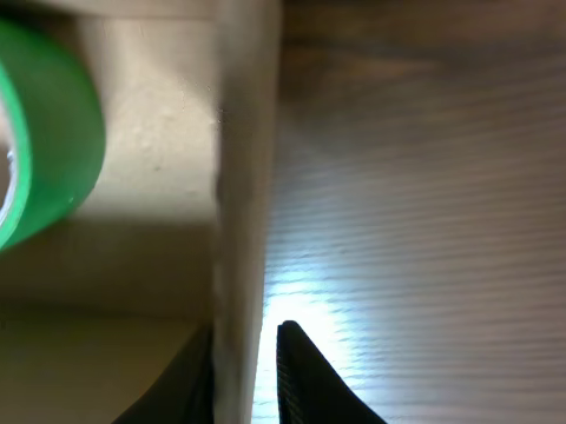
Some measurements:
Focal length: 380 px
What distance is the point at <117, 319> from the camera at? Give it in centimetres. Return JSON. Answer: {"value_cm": 17.4}
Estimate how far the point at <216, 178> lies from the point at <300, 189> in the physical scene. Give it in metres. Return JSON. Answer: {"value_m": 0.035}
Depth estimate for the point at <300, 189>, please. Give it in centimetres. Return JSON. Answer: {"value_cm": 15.9}
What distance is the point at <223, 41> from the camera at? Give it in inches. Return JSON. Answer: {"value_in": 5.5}
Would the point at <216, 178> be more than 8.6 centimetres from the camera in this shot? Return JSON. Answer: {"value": true}
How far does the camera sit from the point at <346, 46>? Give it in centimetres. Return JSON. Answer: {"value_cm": 14.4}
